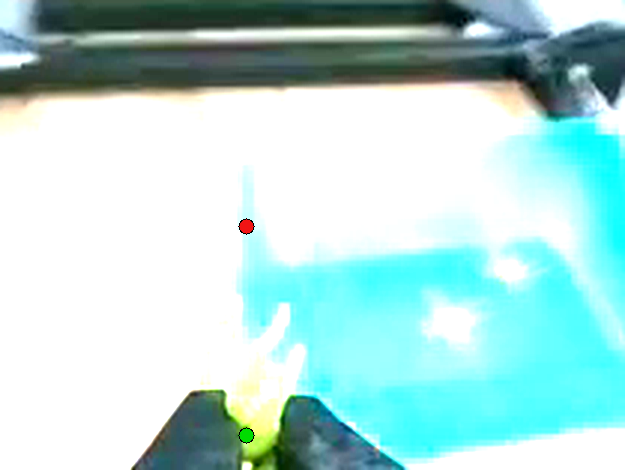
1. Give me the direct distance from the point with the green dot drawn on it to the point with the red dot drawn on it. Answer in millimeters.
297 millimetres
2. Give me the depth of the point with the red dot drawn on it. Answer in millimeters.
392 millimetres
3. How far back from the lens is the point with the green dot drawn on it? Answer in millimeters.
97 millimetres
